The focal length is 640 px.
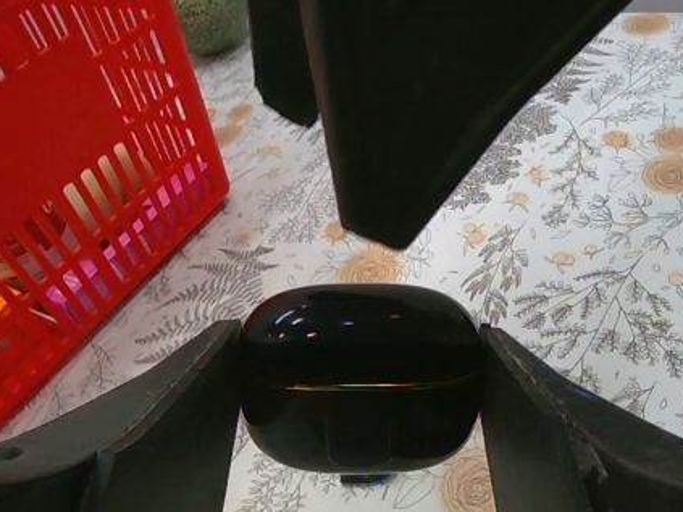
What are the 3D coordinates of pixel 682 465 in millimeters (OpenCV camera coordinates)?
(37, 23, 67)

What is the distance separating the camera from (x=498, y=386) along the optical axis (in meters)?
0.12

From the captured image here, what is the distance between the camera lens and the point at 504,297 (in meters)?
0.39

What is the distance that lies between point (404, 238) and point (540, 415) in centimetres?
3.4

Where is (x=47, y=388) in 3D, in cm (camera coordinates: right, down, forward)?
(-20.5, 9.3, 44.7)

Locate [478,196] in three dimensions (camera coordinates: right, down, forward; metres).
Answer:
(0.102, -0.044, 0.465)

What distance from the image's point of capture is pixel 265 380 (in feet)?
0.43

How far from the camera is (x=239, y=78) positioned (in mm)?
710

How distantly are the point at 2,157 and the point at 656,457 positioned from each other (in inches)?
15.14

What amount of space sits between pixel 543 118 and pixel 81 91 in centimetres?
34.4

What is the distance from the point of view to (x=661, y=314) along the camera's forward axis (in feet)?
1.16

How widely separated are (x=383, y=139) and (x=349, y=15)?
18 mm

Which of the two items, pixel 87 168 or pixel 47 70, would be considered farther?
pixel 87 168

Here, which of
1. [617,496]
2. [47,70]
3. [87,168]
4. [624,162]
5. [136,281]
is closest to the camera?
[617,496]

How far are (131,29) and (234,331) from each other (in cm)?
33.8

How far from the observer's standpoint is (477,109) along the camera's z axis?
3.50 inches

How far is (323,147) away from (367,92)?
0.48 m

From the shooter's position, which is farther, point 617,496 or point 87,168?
point 87,168

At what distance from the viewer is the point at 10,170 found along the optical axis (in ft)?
1.23

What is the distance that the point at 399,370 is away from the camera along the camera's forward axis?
0.13 metres

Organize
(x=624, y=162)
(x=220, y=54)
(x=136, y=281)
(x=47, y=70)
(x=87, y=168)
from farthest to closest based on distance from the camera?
(x=220, y=54)
(x=136, y=281)
(x=624, y=162)
(x=87, y=168)
(x=47, y=70)

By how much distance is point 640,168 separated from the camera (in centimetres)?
44.0

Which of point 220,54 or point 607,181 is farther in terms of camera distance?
point 220,54
